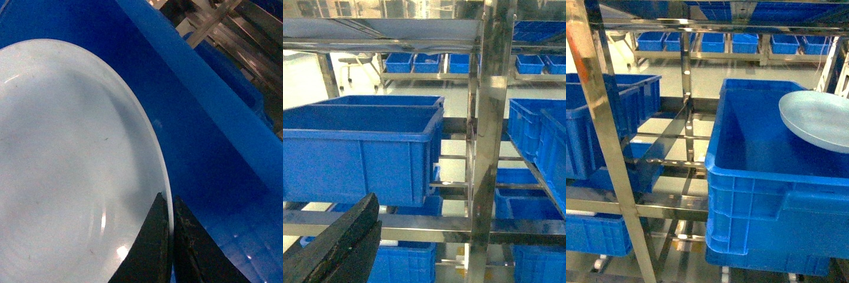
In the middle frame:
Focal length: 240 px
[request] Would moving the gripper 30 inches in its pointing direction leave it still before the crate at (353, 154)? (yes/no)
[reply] No
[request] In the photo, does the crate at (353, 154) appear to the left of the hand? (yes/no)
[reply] Yes
